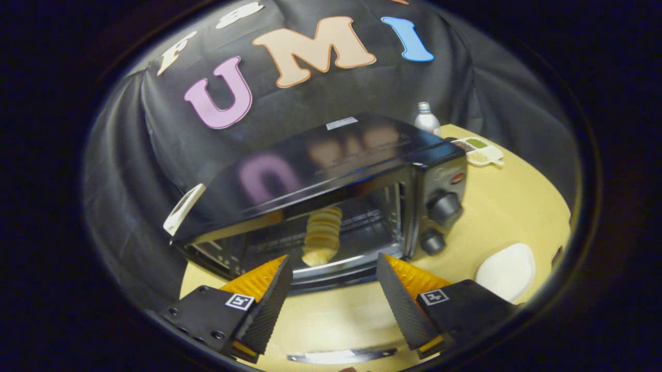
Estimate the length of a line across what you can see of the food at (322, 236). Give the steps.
Real size ≈ 4.5 cm
Edges: (305, 234), (339, 238)
Size in the image = √((339 − 305)² + (238 − 234)²) = 34 px
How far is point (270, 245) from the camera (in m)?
0.276
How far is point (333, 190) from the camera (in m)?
0.110
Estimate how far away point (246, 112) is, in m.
0.499
